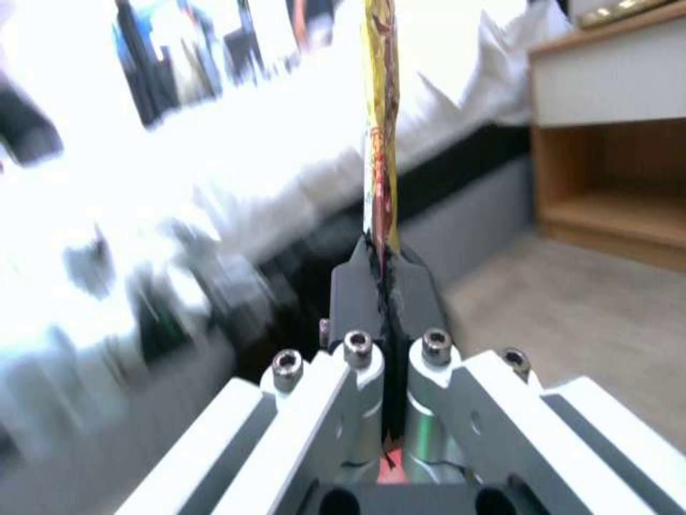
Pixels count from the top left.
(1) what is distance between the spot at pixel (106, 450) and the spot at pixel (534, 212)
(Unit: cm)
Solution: Approx. 134.4 centimetres.
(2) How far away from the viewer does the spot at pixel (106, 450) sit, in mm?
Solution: Approx. 764 millimetres.
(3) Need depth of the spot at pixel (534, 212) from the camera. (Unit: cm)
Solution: Approx. 120.6 centimetres.
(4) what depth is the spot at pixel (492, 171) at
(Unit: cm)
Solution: Approx. 110.5 centimetres.
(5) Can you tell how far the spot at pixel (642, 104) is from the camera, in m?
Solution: Approx. 0.764 metres.
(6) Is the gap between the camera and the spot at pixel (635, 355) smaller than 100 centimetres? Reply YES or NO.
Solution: YES.
